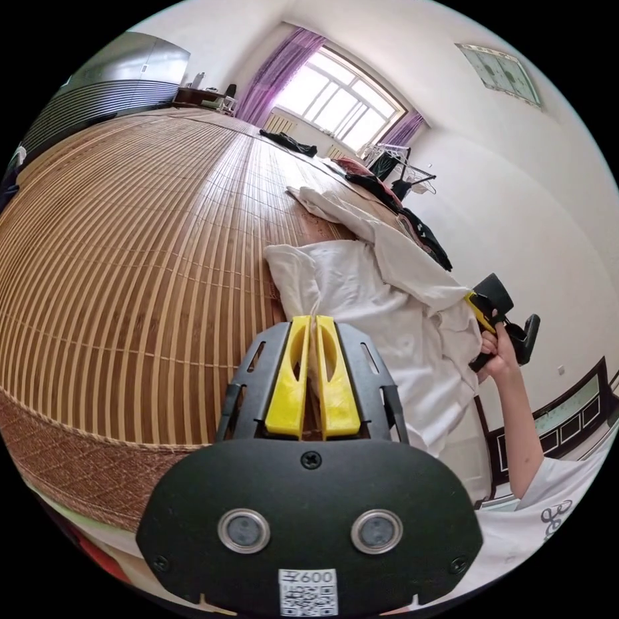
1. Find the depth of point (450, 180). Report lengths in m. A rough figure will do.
2.51 metres
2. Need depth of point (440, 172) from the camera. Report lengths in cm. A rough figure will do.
264 centimetres
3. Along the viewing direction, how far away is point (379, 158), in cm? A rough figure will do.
268 centimetres
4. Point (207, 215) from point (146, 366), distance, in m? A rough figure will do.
0.25 metres
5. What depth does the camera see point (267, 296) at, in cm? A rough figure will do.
25 centimetres
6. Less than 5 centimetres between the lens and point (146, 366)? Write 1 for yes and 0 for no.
0
